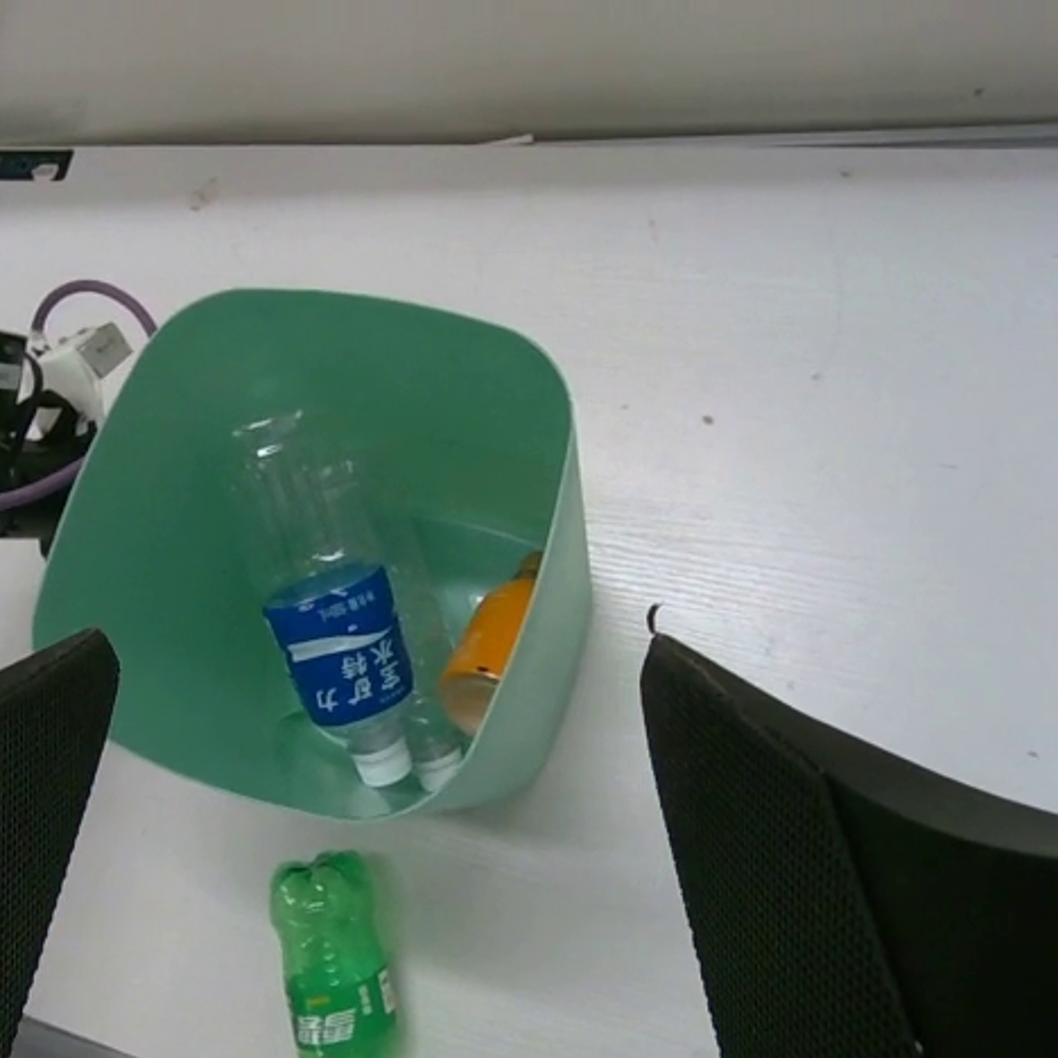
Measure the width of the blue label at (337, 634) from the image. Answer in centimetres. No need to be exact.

Close to 6 cm.

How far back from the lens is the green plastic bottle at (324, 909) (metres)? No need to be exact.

Looks like 0.51 m.

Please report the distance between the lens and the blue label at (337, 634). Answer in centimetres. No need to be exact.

Around 45 cm.

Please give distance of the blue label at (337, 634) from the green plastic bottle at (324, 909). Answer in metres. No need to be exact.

Roughly 0.17 m in a straight line.

